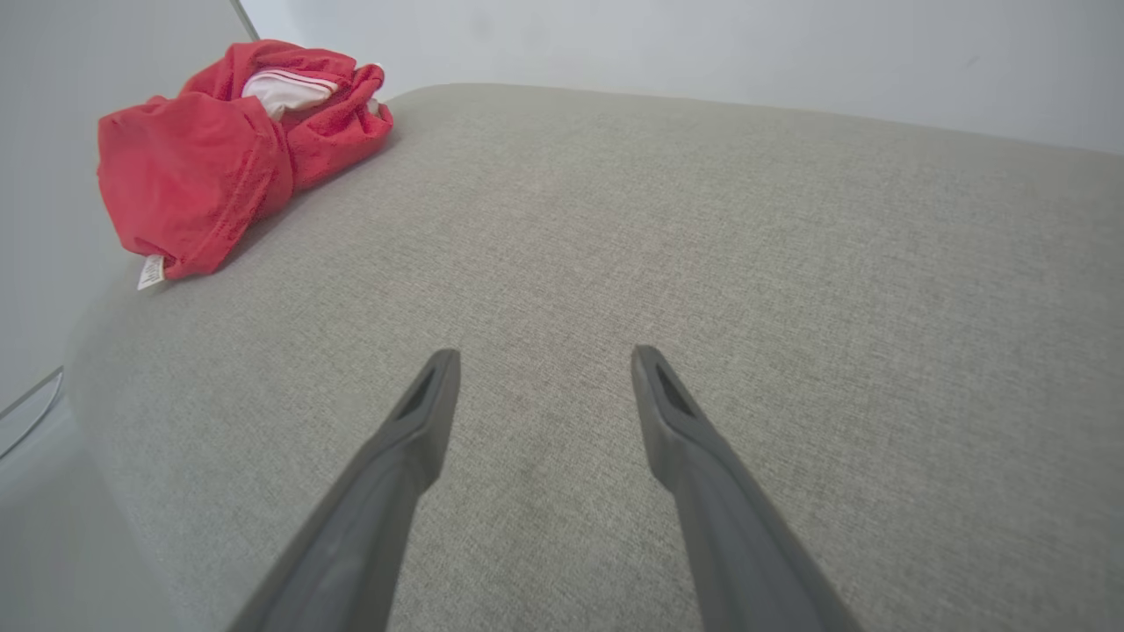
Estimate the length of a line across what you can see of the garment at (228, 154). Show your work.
Actual size ≈ 24.6 cm
Edge pixels: (112, 220), (382, 69)
Size in the image = √((382 - 112)² + (220 - 69)²) = 309 px
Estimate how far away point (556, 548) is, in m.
0.145
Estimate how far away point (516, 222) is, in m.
0.254
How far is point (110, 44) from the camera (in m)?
0.665
